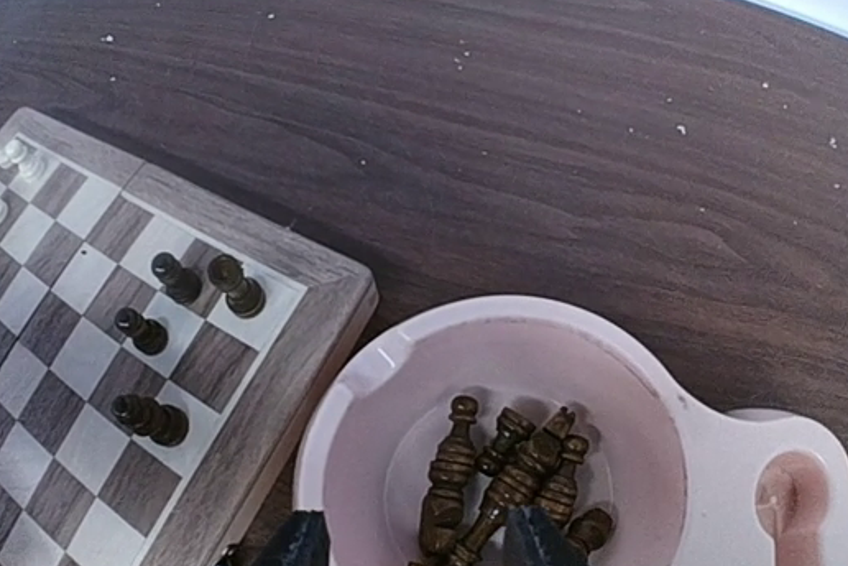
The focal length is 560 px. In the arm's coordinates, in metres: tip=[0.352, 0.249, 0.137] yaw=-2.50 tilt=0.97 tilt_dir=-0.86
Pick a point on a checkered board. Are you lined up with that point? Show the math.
Checkered board: at (22, 505)
Where the gripper would land if lowered straight down: (443, 539)
Error right in the image: about -0.184 m
Error up in the image: about -0.005 m (measured in the arm's xy plane; from this camera angle, the point appears above the landing spot)
Image right, in the arm's axes = (cos(yaw), sin(yaw)) = (cos(-2.50), sin(-2.50)) = (-0.801, -0.598)
Image up, in the arm's axes = (-sin(yaw), cos(yaw)) = (0.598, -0.801)
Move = error right * image right + error up * image up = -0.184 * (-0.801, -0.598) + (-0.005) * (0.598, -0.801) = (0.144, 0.114) m
Goal = tip + move = (0.352, 0.249) + (0.144, 0.114) = (0.496, 0.363) m
Length of the move = sqrt(0.144^2 + 0.114^2) = 0.184 m
Lined up (within 0.02 m)? 0.184 >= 0.02, so no
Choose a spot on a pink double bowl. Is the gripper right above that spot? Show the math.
Pink double bowl: at (740, 538)
Where the gripper would land if lowered straight down: (443, 539)
Error right in the image: about 0.101 m
Error up in the image: about -0.013 m
Image right, in the arm's axes = (cos(yaw), sin(yaw)) = (cos(-2.50), sin(-2.50)) = (-0.801, -0.598)
Image up, in the arm's axes = (-sin(yaw), cos(yaw)) = (0.598, -0.801)
Move = error right * image right + error up * image up = 0.101 * (-0.801, -0.598) + (-0.013) * (0.598, -0.801) = (-0.089, -0.050) m
Goal = tip + move = (0.352, 0.249) + (-0.089, -0.050) = (0.263, 0.199) m
Length of the move = sqrt((-0.089)^2 + (-0.050)^2) = 0.102 m
Lined up (within 0.02 m)? 0.102 >= 0.02, so no
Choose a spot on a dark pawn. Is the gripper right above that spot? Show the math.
Dark pawn: at (181, 282)
Where the gripper would land if lowered straight down: (443, 539)
Error right in the image: about -0.106 m
Error up in the image: about 0.098 m
Image right, in the arm's axes = (cos(yaw), sin(yaw)) = (cos(-2.50), sin(-2.50)) = (-0.801, -0.598)
Image up, in the arm's axes = (-sin(yaw), cos(yaw)) = (0.598, -0.801)
Move = error right * image right + error up * image up = -0.106 * (-0.801, -0.598) + 0.098 * (0.598, -0.801) = (0.144, -0.015) m
Goal = tip + move = (0.352, 0.249) + (0.144, -0.015) = (0.496, 0.234) m
Length of the move = sqrt(0.144^2 + (-0.015)^2) = 0.145 m
Lined up (within 0.02 m)? 0.145 >= 0.02, so no
